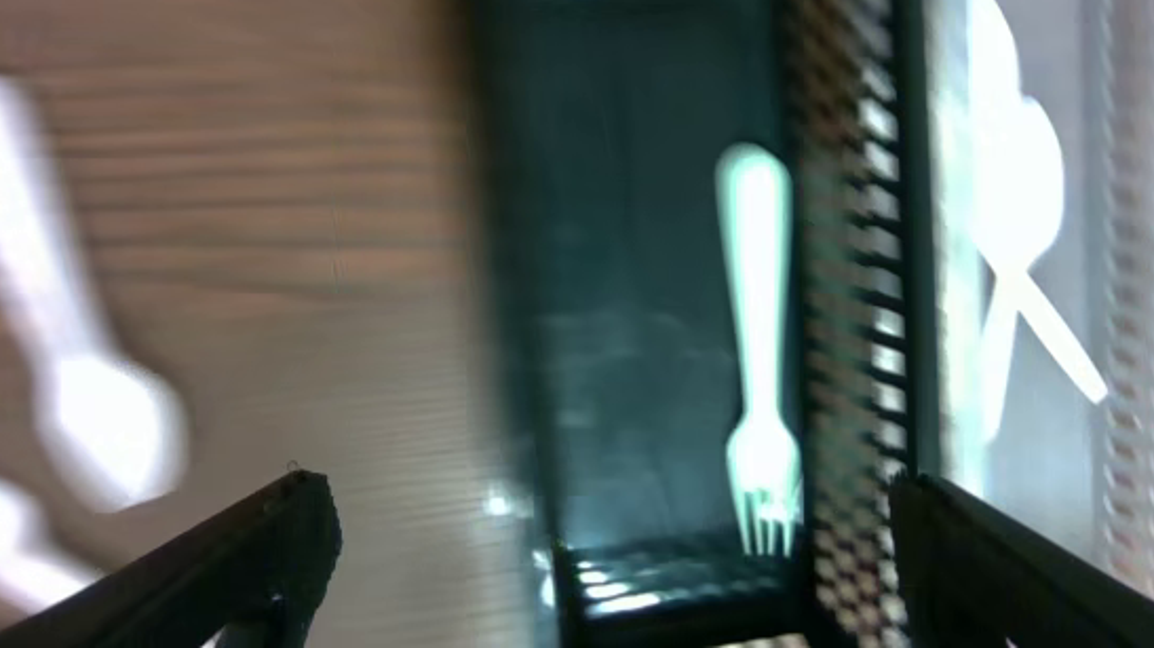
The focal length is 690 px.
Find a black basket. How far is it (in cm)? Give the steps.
Position in the image: (697, 15)
Endpoints: (493, 274), (932, 257)
Size in the image = sqrt((932 - 493)^2 + (274 - 257)^2) = 439 px
Real size ≈ 15.3 cm
Distance = focal length * real size / size in the image = 690 * 15.3 / 439 = 24.0 cm
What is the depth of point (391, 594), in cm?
27.6
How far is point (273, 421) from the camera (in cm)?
26.1
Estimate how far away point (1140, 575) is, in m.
0.28
